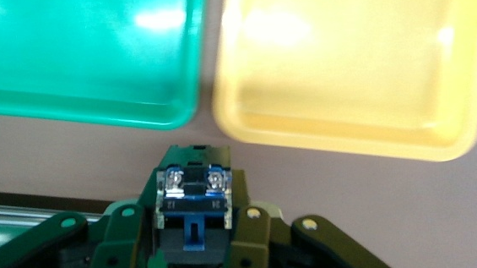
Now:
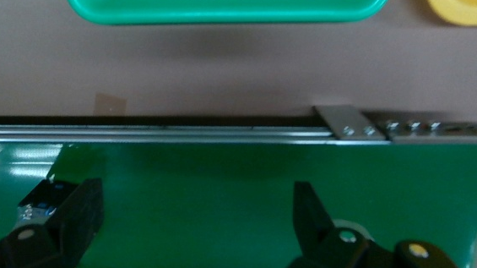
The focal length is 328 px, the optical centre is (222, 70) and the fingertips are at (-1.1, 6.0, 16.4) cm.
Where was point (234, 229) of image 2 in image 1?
out of view
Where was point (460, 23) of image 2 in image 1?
[240, 139]
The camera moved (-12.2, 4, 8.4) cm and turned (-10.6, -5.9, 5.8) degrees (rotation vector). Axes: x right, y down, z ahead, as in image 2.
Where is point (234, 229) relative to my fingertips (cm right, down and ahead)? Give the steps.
Same point in image 1: out of view, so can't triangulate
Depth ≈ 24.5 cm
Right of the camera = (x - centre x) * depth / focal length = (234 - 222) * 24.5 / 328 = 0.9 cm
Down from the camera = (y - centre y) * depth / focal length = (229 - 70) * 24.5 / 328 = 11.9 cm
From the fingertips = (right, down, depth) - fingertips = (0.9, 11.9, 24.5) - (-1.1, 6.0, 16.4) = (2.0, 5.9, 8.1) cm
Between the fingers? no
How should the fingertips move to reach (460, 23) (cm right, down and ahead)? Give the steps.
Same point in image 1: (240, 139)
Lens distortion: small
Corrected for the turn = (240, 139) rotated by (10.6, 5.9, -5.8) degrees = (277, 74)
Shift in x = 277 - 460 = -183 px
Pixels from centre = 277 - 222 = 55 px
Depth = (focal length * move right - pixels from centre * move ahead) / shift = (328 * (-12.2) - 55 * 8.4) / (-183) = (-4001.6 - 462) / (-183) = -4463.6 / (-183) = 24.4 cm
Right of the camera ≈ 17.9 cm
Down from the camera ≈ -3.6 cm
From the fingertips = (right, down, depth) - fingertips = (17.9, -3.6, 24.4) - (-1.1, 6.0, 16.4) = (19.0, -9.6, 8.0) cm
Between the fingers? no
